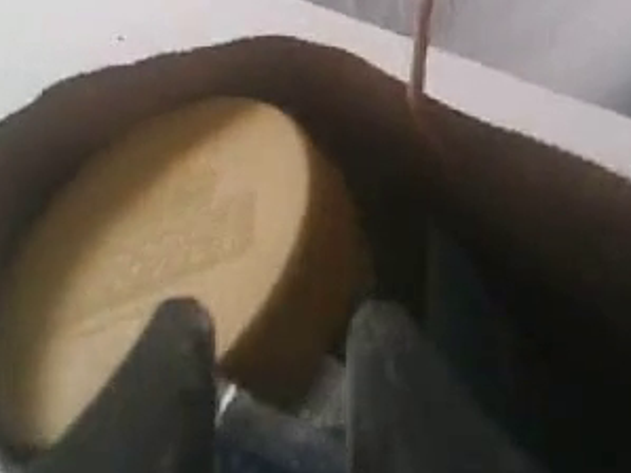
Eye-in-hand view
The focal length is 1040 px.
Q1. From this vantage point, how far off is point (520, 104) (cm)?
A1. 55.5 centimetres.

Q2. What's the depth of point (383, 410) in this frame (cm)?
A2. 9.6 centimetres.

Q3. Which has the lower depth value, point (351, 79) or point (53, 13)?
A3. Point (351, 79).

